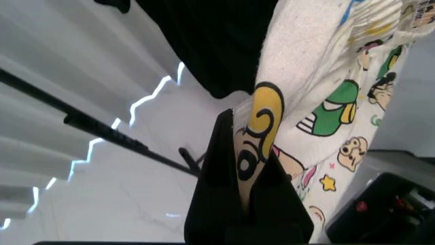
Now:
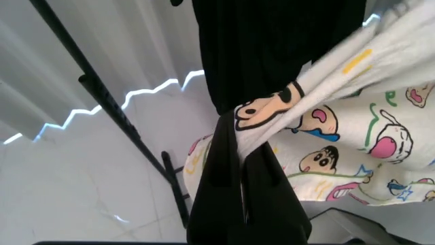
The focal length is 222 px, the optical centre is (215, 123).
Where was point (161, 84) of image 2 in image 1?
[157, 86]
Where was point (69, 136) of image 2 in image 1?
[96, 164]
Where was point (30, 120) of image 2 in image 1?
[57, 164]
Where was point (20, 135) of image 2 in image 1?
[55, 179]
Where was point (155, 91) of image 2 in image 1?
[155, 95]
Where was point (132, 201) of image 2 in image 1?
[169, 202]
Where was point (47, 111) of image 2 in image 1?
[67, 151]
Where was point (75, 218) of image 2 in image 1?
[127, 233]
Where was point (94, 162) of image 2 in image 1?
[124, 179]
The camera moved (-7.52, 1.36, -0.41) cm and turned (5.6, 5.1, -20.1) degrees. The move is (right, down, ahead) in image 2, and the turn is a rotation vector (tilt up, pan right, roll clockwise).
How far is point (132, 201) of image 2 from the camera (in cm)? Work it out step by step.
In image 1: (169, 202)
Lens distortion: small
Corrected for the turn = (169, 202) rotated by (-5.6, -5.1, 20.1) degrees = (116, 204)
Parallax in x = 116 − 132 = -16 px
Pixels from centre = 116 − 215 = -99 px
Depth = (focal length × move right − pixels from centre × move ahead) / parallax = (222 × (-7.52) − (-99) × (-0.41)) / (-16) = (-1669.44 − 40.59) / (-16) = -1710.03 / (-16) = 106.9 cm
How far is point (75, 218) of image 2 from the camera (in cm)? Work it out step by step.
In image 1: (127, 233)
Lens distortion: small
Corrected for the turn = (127, 233) rotated by (-5.6, -5.1, 20.1) degrees = (58, 222)
Parallax in x = 58 − 75 = -17 px
Pixels from centre = 58 − 215 = -157 px
Depth = (focal length × move right − pixels from centre × move ahead) / parallax = (222 × (-7.52) − (-157) × (-0.41)) / (-17) = (-1669.44 − 64.37) / (-17) = -1733.81 / (-17) = 102.0 cm
